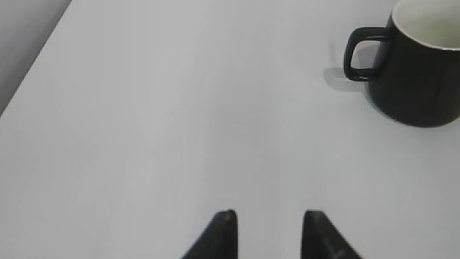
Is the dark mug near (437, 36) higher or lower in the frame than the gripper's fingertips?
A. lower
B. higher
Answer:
B.
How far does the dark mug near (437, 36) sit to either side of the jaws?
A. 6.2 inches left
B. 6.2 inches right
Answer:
B.
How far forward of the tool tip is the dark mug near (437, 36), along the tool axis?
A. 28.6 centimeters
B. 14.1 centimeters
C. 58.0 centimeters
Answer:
A.
